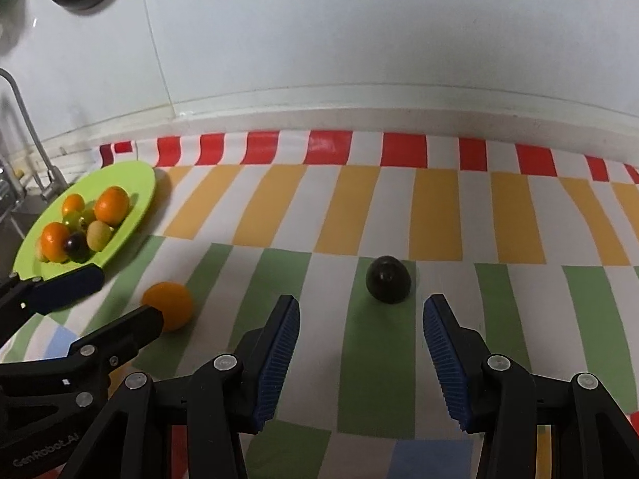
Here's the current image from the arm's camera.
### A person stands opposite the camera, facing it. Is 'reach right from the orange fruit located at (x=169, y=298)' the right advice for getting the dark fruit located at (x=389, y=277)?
no

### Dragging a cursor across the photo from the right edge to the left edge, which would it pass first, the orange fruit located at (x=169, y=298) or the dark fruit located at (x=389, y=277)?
the dark fruit

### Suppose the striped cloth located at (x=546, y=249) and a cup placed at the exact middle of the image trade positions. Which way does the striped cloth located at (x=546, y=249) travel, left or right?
left

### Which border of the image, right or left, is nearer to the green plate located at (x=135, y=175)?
left

